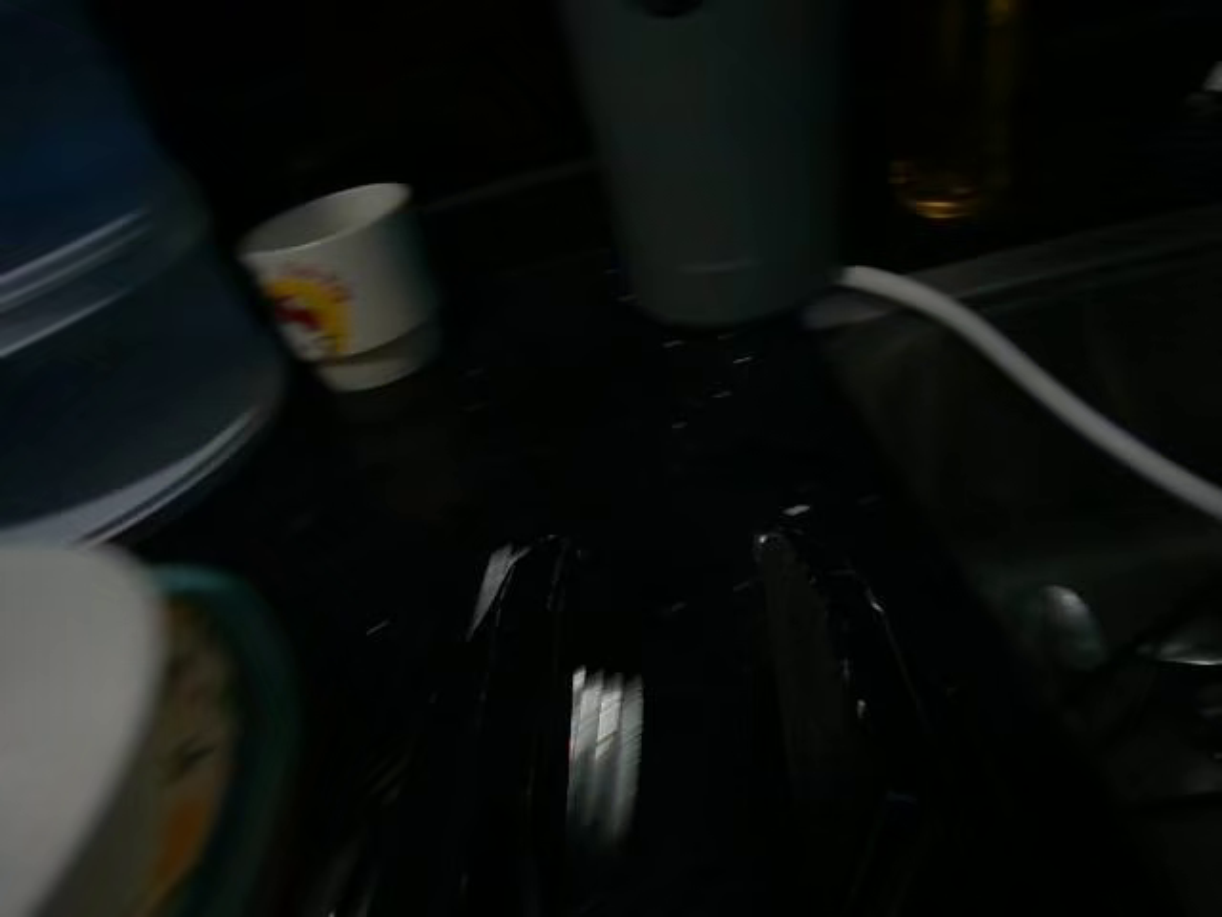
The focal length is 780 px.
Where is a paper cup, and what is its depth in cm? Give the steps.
Position in the image: (344, 287)
Endpoints: (318, 199), (370, 389)
Size in the image = sqrt((370 - 318)**2 + (389 - 199)**2) = 197 px
Physical size ~ 9.8 cm
Depth = focal length * physical size / size in the image = 780 * 9.8 / 197 = 38.8 cm
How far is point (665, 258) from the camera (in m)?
0.37
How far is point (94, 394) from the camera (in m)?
0.31
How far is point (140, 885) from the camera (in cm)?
14.1
